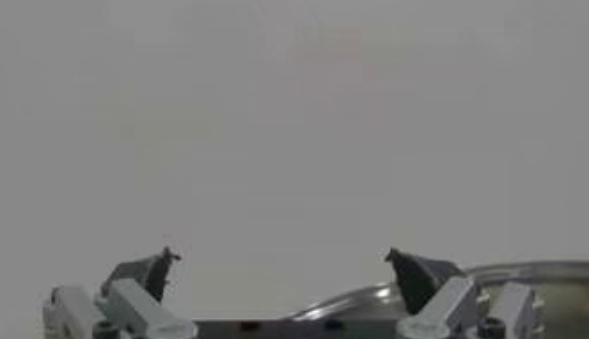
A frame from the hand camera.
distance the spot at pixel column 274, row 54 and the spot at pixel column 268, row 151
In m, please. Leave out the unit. 0.122
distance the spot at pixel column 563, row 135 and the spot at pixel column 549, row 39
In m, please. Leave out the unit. 0.137
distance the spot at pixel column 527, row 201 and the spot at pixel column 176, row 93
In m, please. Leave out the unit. 0.495
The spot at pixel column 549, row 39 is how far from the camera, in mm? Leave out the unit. 846
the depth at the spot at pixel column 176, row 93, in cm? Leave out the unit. 68.8
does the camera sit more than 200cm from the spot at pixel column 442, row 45 No.
